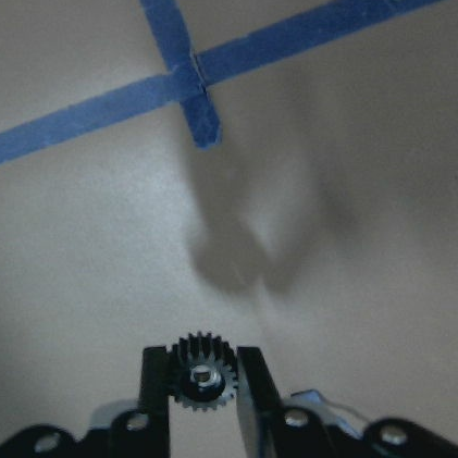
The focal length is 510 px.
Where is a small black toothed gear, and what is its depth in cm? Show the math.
Location: (201, 360)
Edges: (203, 335), (203, 410)
Size in pixels = 410 - 335 = 75 px
Real size ≈ 2.2 cm
Depth = focal length · real size / size in pixels = 510 · 2.2 / 75 = 15.0 cm
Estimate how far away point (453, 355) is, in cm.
16.9
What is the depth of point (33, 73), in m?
0.161
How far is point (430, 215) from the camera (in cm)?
15.2
